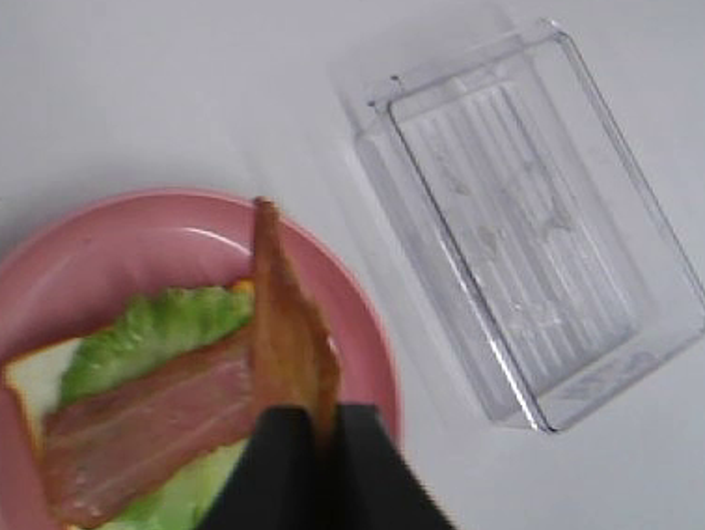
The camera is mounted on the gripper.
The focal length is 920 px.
Looking at the spot at (646, 107) and the spot at (336, 62), the camera sits closer to the spot at (336, 62).
From the lens, the spot at (345, 237) is about 19.1 inches away.
The spot at (607, 125) appears at a camera distance of 22.7 inches.
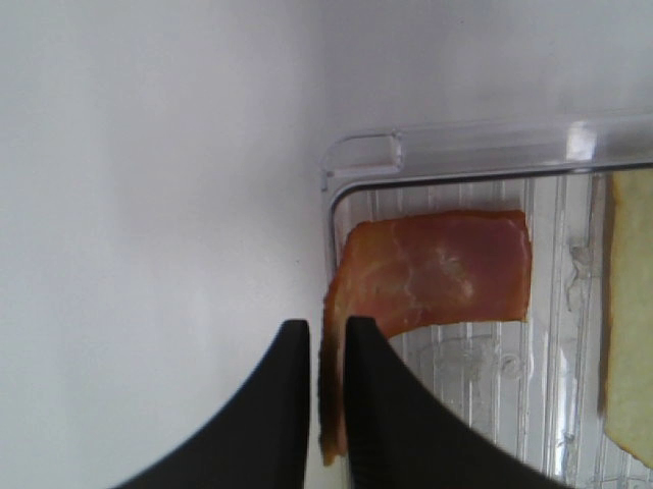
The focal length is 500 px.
Looking at the spot at (597, 424) and the spot at (330, 40), the camera sits closer to the spot at (330, 40).
From the lens, the spot at (569, 95) is about 6.8 inches away.
The spot at (434, 189) appears at a camera distance of 7.0 inches.
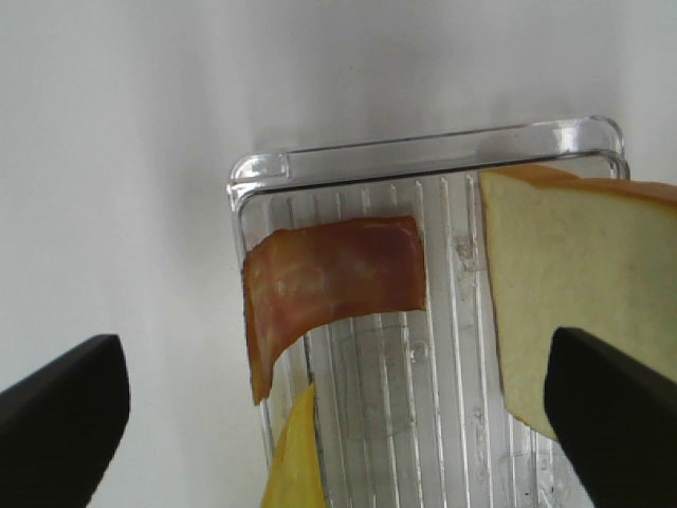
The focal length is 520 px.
From the lens, the spot at (374, 139) is about 8.7 inches away.
The spot at (268, 127) appears at a camera distance of 8.6 inches.
